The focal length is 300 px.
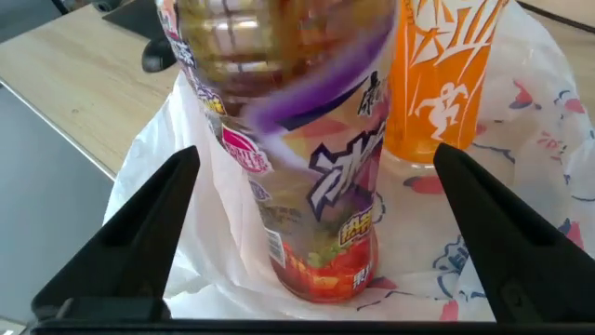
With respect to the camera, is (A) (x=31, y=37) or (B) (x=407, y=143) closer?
(B) (x=407, y=143)

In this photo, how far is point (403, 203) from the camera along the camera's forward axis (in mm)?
216

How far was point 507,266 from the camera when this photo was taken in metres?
0.08

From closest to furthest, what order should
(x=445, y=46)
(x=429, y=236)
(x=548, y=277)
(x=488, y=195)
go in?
(x=548, y=277) < (x=488, y=195) < (x=445, y=46) < (x=429, y=236)

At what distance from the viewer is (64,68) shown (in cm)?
47.2

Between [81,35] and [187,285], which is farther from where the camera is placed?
[81,35]

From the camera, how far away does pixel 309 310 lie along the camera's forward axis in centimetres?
15.6

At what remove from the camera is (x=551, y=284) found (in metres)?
0.07

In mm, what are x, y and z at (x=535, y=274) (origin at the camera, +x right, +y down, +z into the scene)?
(55, 25, 71)

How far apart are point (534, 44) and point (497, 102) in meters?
0.04

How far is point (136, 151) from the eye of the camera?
181 millimetres

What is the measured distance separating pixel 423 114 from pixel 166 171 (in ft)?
0.49

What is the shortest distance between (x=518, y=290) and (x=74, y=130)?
0.43 metres

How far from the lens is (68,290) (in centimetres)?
6.2

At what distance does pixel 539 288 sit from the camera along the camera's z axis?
69mm

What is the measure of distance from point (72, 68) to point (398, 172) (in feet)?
1.67

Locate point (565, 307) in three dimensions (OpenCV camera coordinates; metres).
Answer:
(0.055, 0.029, 0.063)

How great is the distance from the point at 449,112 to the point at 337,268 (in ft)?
0.38

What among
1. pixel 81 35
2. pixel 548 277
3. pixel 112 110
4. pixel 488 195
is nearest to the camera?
pixel 548 277

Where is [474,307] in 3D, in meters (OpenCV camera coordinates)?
(0.088, 0.070, 0.153)

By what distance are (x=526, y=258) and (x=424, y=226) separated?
0.13m

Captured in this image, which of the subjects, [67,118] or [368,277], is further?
[67,118]

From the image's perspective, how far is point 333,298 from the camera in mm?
159
